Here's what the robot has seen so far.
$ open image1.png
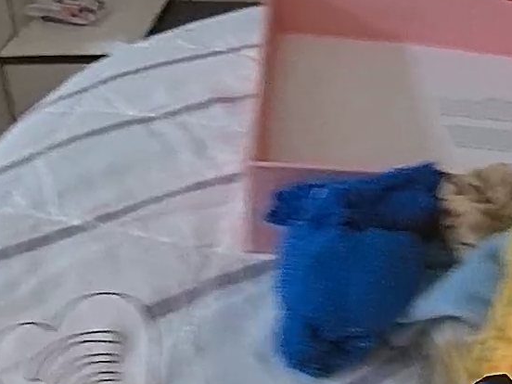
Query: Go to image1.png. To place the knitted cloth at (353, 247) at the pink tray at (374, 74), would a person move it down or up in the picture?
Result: up
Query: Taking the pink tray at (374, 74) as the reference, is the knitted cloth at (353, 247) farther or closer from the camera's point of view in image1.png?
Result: closer
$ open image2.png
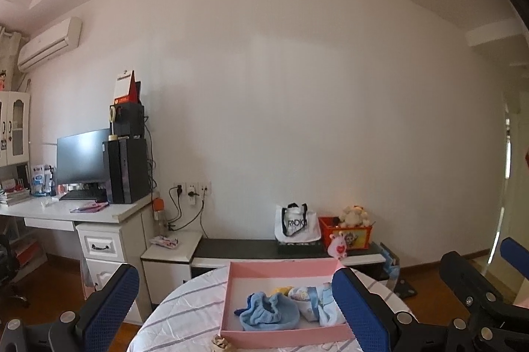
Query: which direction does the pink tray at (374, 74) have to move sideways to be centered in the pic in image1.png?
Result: left
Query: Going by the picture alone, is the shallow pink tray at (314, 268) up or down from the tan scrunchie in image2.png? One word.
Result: up
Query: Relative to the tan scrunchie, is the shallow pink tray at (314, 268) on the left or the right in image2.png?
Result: right
